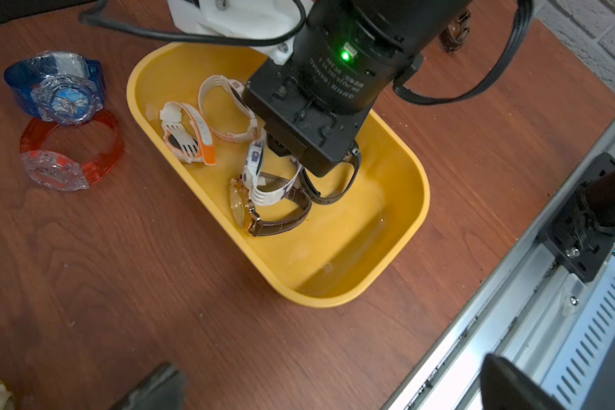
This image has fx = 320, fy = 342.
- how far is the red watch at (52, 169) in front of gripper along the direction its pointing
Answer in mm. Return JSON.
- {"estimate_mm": 153}
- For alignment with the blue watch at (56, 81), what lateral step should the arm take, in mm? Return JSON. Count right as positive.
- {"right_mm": -213}
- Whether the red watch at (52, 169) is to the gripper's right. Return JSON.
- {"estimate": false}
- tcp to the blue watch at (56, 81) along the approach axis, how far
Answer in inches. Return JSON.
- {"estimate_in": 7}
